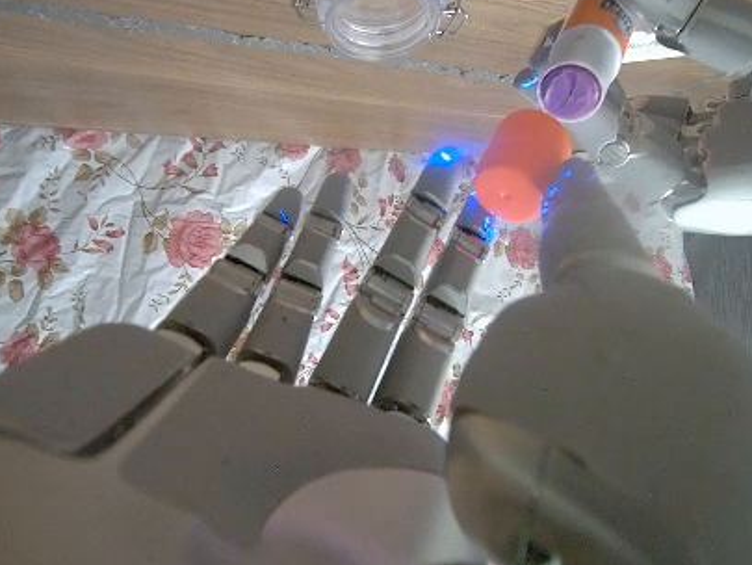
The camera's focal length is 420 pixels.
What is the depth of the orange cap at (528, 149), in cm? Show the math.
Actual size ≈ 3.3 cm
Edges: (494, 212), (548, 115)
Size in pixels = √((548 - 494)² + (212 - 115)²) = 111 px
Depth = focal length × actual size / size in pixels = 420 × 3.3 / 111 = 12.5 cm
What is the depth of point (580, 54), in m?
0.15
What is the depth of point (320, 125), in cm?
60.4
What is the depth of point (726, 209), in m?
0.20
